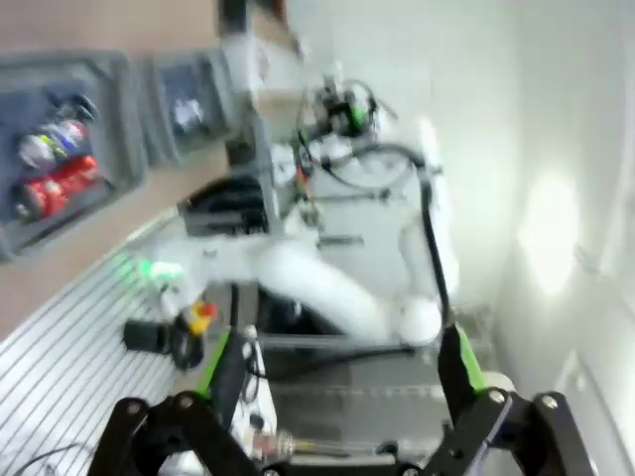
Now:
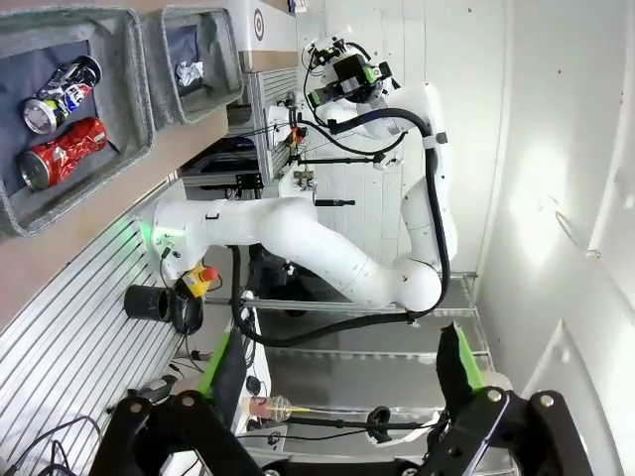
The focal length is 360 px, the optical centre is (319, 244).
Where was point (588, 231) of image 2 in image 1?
[598, 255]
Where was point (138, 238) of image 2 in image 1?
[136, 273]
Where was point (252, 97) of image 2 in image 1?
[256, 137]
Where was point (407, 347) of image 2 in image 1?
[419, 384]
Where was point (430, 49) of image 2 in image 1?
[433, 83]
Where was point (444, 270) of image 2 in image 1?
[444, 300]
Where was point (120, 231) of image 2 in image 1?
[118, 266]
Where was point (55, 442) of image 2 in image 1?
[49, 466]
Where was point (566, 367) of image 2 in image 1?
[581, 395]
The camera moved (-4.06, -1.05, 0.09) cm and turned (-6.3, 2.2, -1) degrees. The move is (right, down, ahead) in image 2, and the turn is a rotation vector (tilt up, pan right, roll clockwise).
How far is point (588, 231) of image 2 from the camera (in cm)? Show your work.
Match in image 1: (598, 255)
Lens distortion: too large to triangulate
Depth ≈ 190.2 cm
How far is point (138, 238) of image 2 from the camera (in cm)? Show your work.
Match in image 1: (136, 273)
Lens distortion: too large to triangulate
Depth ≈ 77.4 cm
